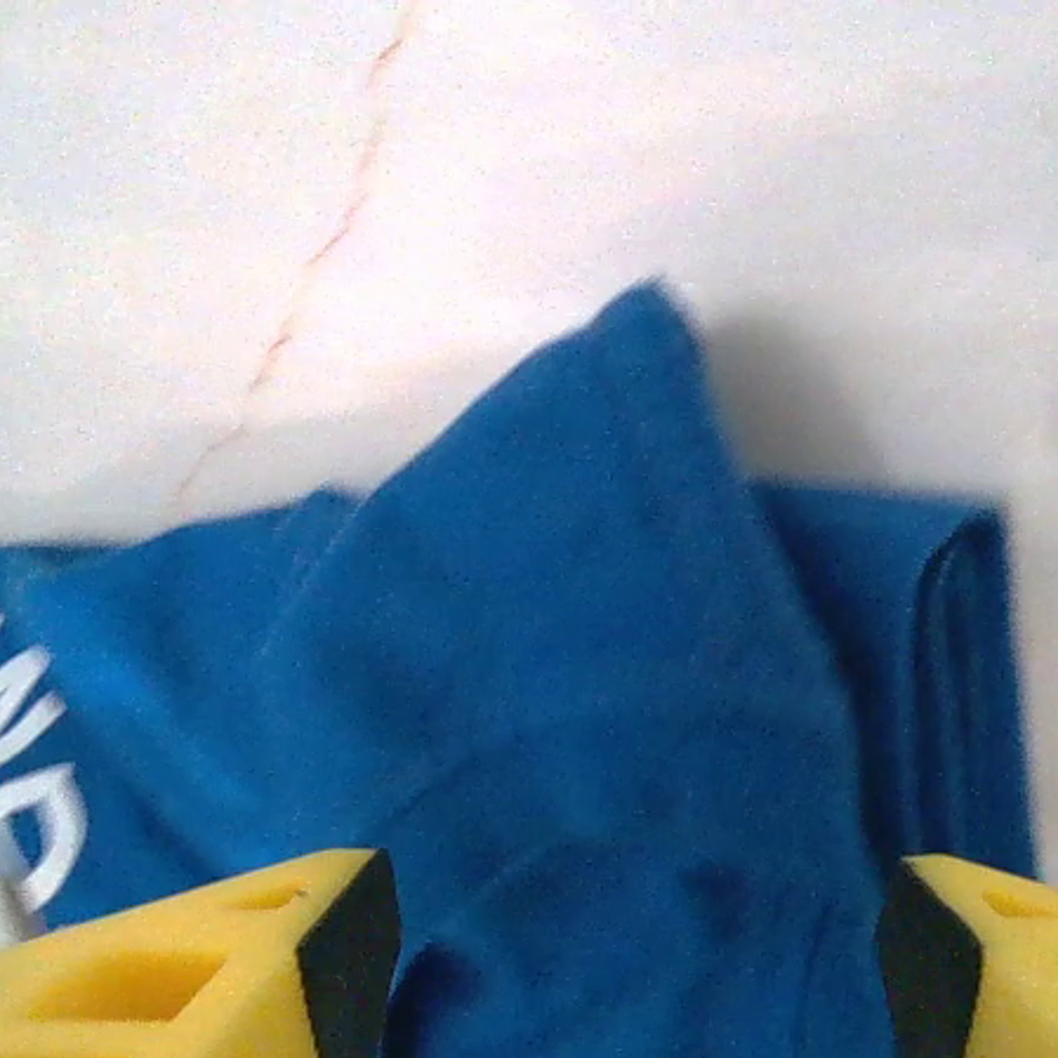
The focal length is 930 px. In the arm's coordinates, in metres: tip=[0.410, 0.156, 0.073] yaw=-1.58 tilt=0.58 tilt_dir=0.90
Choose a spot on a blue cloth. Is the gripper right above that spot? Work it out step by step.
Blue cloth: pixel (644, 705)
Spot straight below the gripper: (757, 787)
Gap right in the image ≈ -0.015 m
Gap up in the image ≈ 0.010 m
Image right, in the arm's axes = (cos(yaw), sin(yaw)) = (cos(-1.58), sin(-1.58)) = (-0.009, -1.000)
Image up, in the arm's axes = (-sin(yaw), cos(yaw)) = (1.000, -0.009)
Move = gap right × image right + gap up × image up = -0.015 × (-0.009, -1.000) + 0.010 × (1.000, -0.009) = (0.010, 0.015) m
New position = tip + move = (0.410, 0.156) + (0.010, 0.015) = (0.420, 0.171) m
Distance to move = √(0.010² + 0.015²) = 0.018 m
Lined up (within 0.02 m)? 0.018 < 0.02, so yes
